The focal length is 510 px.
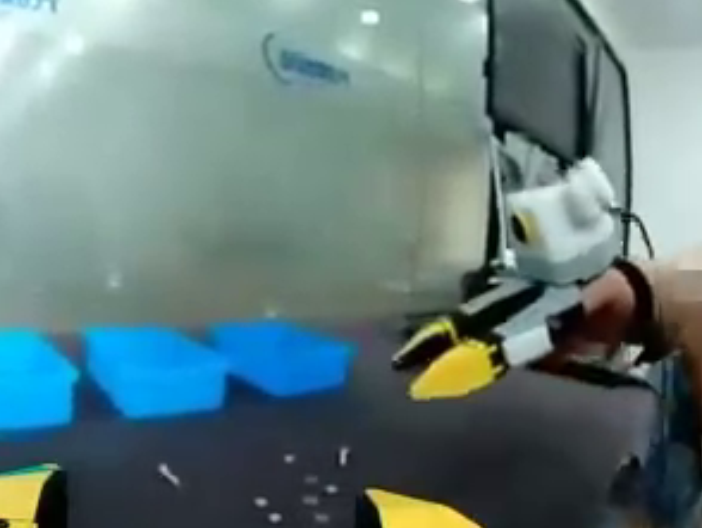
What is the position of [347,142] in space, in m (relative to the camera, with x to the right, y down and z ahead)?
(-0.001, -0.263, 1.084)

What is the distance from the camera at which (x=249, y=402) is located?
1.937ft

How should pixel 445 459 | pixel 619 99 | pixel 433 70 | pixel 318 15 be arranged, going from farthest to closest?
pixel 619 99
pixel 433 70
pixel 318 15
pixel 445 459

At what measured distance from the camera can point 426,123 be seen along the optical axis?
128.0 cm

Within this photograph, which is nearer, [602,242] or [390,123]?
[602,242]

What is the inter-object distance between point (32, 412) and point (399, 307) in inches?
37.99

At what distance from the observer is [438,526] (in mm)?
89

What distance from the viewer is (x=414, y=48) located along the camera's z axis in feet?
4.067

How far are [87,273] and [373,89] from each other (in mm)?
759

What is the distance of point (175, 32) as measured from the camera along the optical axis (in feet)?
2.552

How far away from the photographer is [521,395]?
2.374 feet

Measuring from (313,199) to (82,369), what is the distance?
58.7 centimetres

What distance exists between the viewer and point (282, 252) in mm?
980

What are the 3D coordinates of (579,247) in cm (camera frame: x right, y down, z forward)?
(17.2, -1.3, 35.0)

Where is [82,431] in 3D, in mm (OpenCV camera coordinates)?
(-255, 167, 424)

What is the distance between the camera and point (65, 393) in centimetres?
39.7

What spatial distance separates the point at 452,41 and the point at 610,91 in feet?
6.078

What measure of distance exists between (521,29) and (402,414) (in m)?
0.822

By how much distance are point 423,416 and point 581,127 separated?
0.996m

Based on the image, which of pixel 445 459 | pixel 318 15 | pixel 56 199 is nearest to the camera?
pixel 445 459

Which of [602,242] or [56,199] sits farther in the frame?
[56,199]

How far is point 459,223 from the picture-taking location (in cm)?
141.5

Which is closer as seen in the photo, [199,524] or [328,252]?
[199,524]
